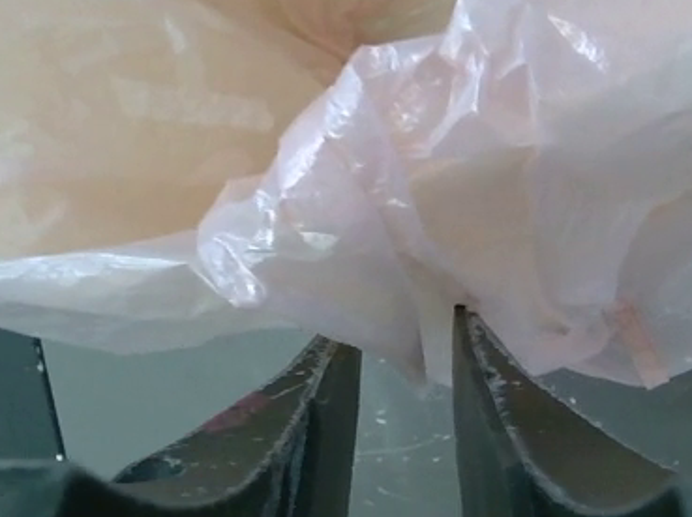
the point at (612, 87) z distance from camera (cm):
11.6
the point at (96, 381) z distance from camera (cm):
42.8
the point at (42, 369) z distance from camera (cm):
44.1
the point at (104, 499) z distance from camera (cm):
3.7
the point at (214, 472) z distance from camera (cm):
7.7
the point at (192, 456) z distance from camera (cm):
8.4
